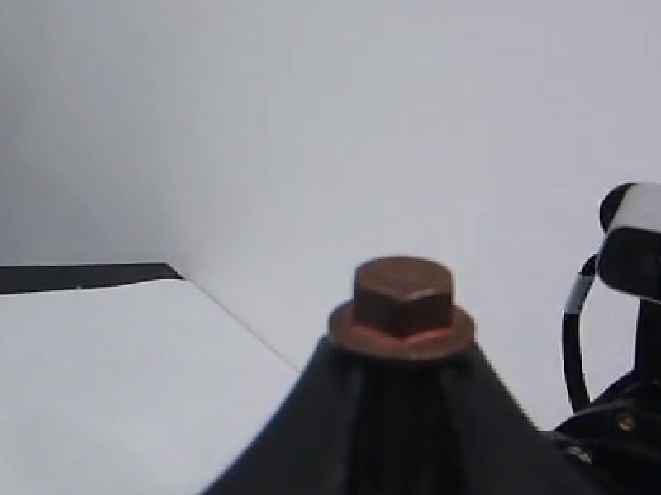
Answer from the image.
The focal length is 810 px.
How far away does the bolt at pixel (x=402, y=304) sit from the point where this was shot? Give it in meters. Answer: ~0.106 m
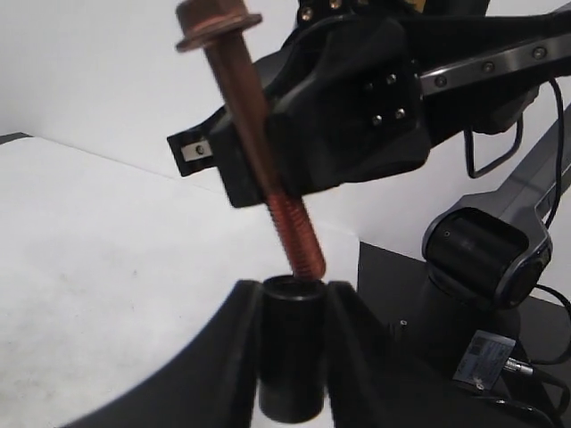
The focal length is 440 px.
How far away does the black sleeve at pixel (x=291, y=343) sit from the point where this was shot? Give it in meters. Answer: ~0.104 m
